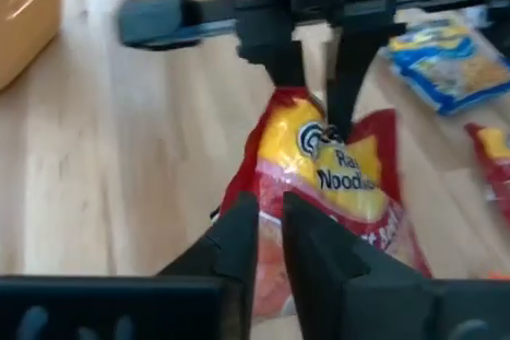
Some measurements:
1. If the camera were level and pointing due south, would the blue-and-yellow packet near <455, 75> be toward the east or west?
west
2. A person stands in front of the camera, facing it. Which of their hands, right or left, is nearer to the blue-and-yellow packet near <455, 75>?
left
